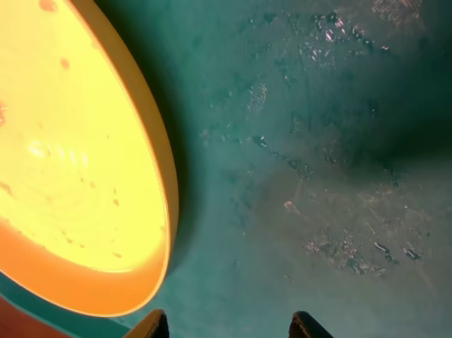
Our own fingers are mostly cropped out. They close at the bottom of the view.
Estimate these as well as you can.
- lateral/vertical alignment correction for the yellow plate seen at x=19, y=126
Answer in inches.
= left: 3.9 and up: 1.3
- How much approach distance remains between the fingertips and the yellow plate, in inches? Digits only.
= 3.8
